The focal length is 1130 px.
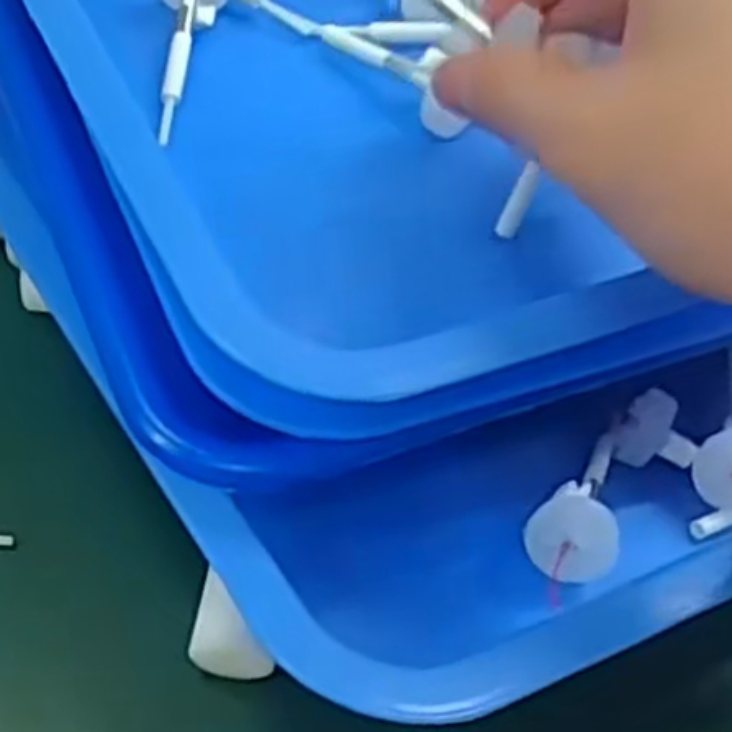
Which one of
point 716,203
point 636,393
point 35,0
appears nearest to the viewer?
point 716,203

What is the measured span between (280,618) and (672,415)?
0.415 ft

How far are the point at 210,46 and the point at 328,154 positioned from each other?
0.163ft

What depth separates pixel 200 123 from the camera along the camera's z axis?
11.57 inches

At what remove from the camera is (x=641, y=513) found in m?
0.30

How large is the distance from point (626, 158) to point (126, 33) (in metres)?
0.17

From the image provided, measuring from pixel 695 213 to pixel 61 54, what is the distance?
5.81 inches

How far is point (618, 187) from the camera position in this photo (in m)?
0.22

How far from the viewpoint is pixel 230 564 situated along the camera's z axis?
229 millimetres

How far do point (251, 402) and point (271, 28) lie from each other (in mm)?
128

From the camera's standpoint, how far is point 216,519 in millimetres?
236

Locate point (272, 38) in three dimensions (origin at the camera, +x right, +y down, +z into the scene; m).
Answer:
(-0.026, -0.090, 0.320)

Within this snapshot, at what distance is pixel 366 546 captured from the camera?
27.5 cm

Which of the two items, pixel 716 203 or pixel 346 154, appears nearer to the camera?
pixel 716 203

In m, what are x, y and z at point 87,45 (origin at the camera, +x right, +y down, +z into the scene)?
(-0.065, -0.075, 0.268)

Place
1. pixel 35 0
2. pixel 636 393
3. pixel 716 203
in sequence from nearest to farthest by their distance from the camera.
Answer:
pixel 716 203
pixel 35 0
pixel 636 393

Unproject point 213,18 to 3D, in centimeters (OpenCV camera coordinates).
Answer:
(-4.2, -9.5, 31.8)

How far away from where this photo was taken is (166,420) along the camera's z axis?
250mm

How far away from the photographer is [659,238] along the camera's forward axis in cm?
21.6

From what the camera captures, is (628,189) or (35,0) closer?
(628,189)

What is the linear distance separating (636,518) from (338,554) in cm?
8.2

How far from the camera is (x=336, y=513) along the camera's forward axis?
285 mm
